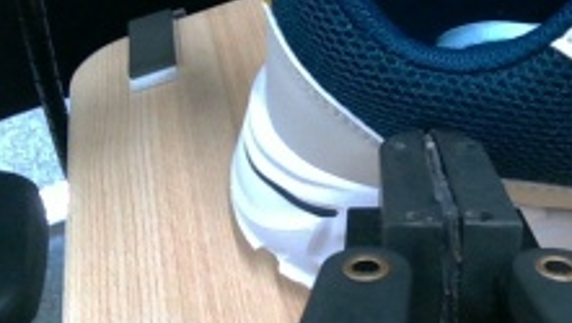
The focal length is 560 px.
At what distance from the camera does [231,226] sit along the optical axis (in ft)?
0.596

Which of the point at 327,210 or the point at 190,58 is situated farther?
the point at 190,58

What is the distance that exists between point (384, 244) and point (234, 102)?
0.155m

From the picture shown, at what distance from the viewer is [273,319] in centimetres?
15.6

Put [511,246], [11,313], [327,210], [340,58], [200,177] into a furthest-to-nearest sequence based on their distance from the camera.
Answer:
[11,313]
[200,177]
[327,210]
[340,58]
[511,246]

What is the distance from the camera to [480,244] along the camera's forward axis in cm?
7.2

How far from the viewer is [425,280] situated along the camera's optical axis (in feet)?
0.247

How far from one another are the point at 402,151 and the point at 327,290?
1.31 inches

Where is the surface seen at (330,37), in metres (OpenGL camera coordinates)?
(0.009, 0.024, -0.110)

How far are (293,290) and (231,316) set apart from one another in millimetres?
18

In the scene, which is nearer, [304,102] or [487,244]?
[487,244]

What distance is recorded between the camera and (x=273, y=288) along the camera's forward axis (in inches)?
6.40

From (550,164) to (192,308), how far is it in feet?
0.351

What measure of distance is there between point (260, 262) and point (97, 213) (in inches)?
2.57

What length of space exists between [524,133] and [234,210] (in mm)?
107

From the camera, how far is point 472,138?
0.299 ft

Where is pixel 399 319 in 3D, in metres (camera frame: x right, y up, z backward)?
(0.012, -0.017, -0.061)

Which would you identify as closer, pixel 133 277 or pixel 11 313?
pixel 133 277

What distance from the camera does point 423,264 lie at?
0.245 feet

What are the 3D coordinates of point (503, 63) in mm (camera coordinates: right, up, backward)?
(39, 18, -96)

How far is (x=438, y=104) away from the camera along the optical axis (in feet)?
0.299

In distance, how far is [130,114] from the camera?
9.21 inches

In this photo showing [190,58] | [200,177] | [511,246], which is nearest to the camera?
[511,246]
